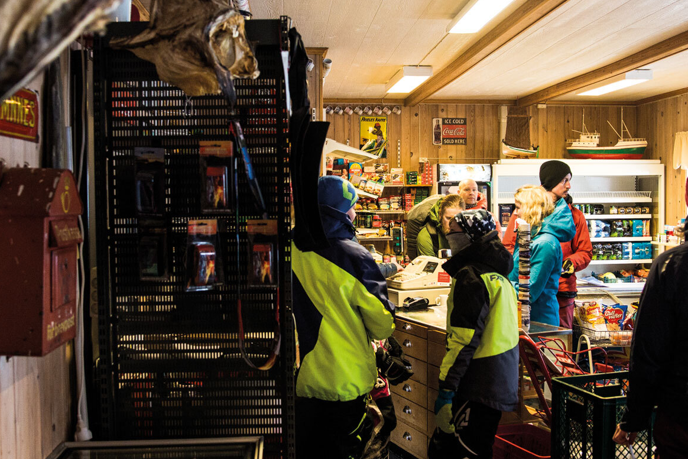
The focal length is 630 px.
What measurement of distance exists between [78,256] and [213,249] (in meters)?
0.45

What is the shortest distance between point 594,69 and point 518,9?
8.51 feet

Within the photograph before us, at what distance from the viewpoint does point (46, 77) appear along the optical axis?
76.5 inches

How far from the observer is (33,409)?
1.91 meters

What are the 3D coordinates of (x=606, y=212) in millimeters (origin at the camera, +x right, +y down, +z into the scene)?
(3386, -221, 8136)

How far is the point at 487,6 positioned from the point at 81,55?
276 cm

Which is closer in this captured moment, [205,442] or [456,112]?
[205,442]

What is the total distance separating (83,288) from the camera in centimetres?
220

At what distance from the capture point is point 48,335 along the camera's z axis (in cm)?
163

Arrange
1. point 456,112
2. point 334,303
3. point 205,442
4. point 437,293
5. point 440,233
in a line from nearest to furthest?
point 205,442
point 334,303
point 437,293
point 440,233
point 456,112

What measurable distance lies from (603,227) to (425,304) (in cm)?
462

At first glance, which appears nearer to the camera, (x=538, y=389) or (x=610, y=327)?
(x=538, y=389)

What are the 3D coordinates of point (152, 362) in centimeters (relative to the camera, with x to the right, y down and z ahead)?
(-70, 48, 230)

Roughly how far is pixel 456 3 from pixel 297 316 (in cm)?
254

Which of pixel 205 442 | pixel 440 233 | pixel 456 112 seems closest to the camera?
pixel 205 442

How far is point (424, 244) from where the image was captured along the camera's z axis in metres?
5.81

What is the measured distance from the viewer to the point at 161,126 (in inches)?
89.0

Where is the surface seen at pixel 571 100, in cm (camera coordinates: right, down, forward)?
(314, -178, 868)

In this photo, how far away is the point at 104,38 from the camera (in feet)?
7.24

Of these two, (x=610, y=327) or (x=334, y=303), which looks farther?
(x=610, y=327)

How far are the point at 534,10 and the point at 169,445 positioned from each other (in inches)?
137

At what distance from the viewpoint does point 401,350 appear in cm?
368

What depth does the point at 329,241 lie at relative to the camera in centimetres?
287
